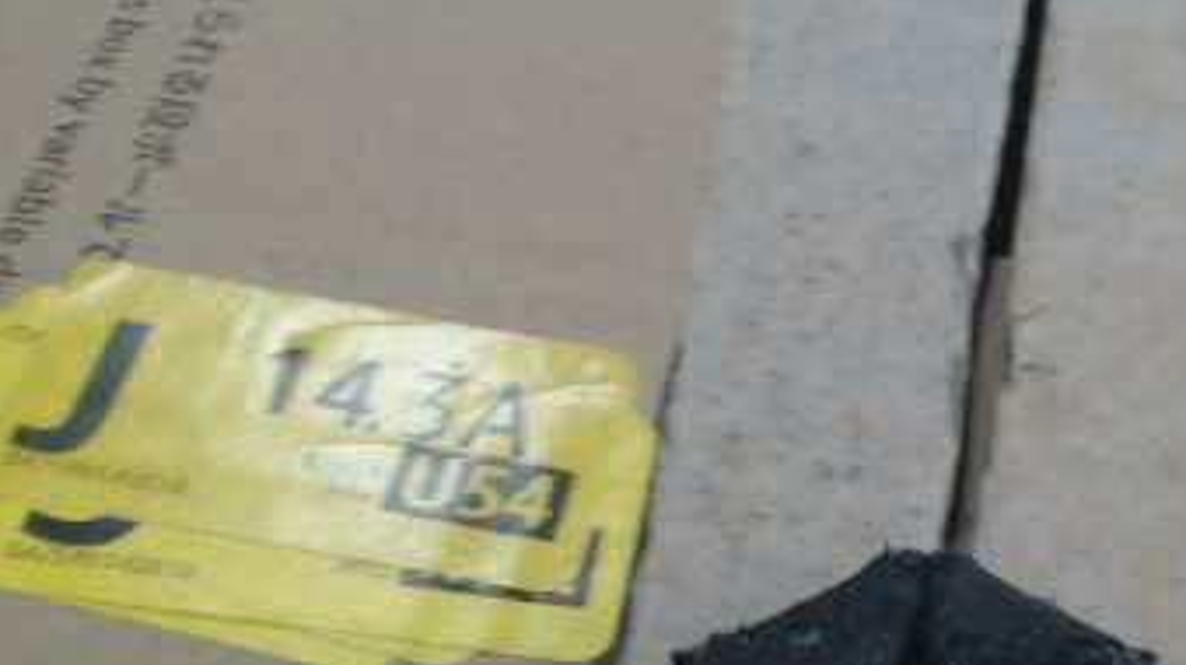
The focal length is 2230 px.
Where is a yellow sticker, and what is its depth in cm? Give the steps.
Location: (187, 400)
Edge pixels: (27, 376), (647, 485)
Apparent size = √((647 - 27)² + (485 - 376)²) = 630 px
Real size ≈ 5.5 cm
Depth = focal length × real size / apparent size = 2230 × 5.5 / 630 = 19.5 cm
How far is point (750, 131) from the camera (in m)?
0.222
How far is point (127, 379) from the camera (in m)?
0.194
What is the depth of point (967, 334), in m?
0.209
